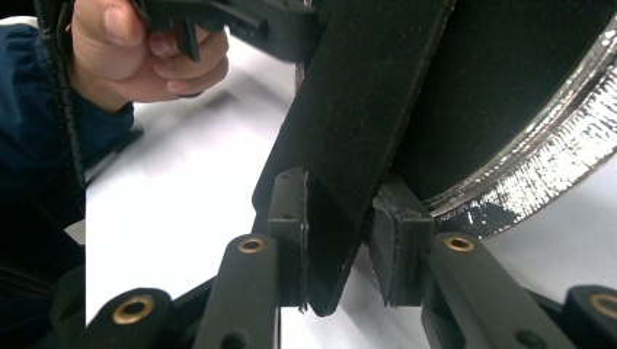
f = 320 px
> Depth to pixel (179, 127), please. Use a full sentence.
Relative to the camera, pixel (179, 127) sits at a depth of 263 mm.
> How far does pixel (515, 266) lie from the point of view of this shot? Use a full sentence.
Pixel (515, 266) lies at roughly 106 mm from the camera.
> Please tell me the depth of pixel (202, 310) as seen from the camera. Use a full sentence.
Pixel (202, 310) has a depth from the camera of 66 mm.
> Could you check if pixel (18, 127) is closer to the camera than 100 mm? True or false?
false
> Between pixel (275, 162) and pixel (269, 19), which is further from where the shot was taken? Use a full sentence.
As for pixel (269, 19) and pixel (275, 162), the farther away is pixel (275, 162).
> what is distance of pixel (441, 207) to the camera
Use a full sentence.
Pixel (441, 207) is at a depth of 102 mm.
> Can you measure pixel (515, 266) to pixel (269, 19)? Use a full sentence.
The segment joining pixel (515, 266) and pixel (269, 19) has a length of 123 mm.
> Please estimate how far pixel (441, 207) lies from pixel (179, 127). Use a full sentence.
distance from pixel (441, 207) to pixel (179, 127) is roughly 226 mm
